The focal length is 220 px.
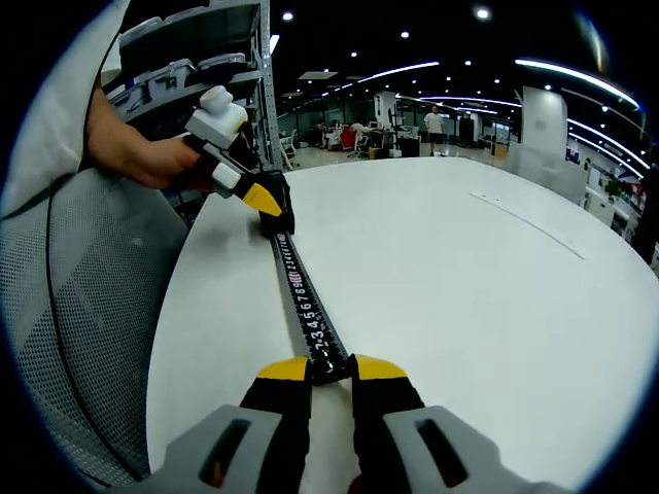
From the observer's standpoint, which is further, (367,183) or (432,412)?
(367,183)

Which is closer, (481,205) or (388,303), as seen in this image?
(388,303)

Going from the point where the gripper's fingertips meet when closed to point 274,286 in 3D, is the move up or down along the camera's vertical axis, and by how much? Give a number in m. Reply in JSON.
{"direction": "up", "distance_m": 0.029}

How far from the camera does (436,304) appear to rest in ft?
0.575

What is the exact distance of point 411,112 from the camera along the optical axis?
16.845 ft

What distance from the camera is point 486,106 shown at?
4.211 metres

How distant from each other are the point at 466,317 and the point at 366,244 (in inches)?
5.84

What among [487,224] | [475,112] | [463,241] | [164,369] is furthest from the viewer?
[475,112]

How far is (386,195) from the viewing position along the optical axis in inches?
16.29

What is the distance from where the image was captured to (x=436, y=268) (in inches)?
8.55

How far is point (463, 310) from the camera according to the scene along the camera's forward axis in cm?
16.5

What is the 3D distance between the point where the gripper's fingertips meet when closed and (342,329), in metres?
0.039

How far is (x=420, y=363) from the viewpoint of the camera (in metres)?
0.131

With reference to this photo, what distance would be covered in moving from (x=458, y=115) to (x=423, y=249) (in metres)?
7.257

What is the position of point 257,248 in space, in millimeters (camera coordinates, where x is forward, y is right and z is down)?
(275, -100, -8)

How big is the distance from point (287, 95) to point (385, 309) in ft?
22.741

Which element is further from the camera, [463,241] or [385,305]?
[463,241]

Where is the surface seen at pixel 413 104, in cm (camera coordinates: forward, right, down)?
(501.9, 236.9, -446.0)

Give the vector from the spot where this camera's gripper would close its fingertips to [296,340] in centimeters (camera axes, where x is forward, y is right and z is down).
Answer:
(3.3, -3.3, 0.5)

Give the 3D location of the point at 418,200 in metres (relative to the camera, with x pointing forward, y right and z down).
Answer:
(0.385, 0.162, -0.104)

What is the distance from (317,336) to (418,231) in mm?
216

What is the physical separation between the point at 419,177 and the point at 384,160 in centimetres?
26.3

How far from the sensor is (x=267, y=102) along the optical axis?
0.849 m

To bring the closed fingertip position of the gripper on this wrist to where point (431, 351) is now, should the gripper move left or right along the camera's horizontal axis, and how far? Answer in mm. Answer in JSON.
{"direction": "right", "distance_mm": 69}

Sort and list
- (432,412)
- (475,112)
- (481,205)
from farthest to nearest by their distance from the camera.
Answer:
(475,112) > (481,205) > (432,412)

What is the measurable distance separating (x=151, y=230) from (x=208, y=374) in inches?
10.11

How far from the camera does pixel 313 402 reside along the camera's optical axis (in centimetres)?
11.5
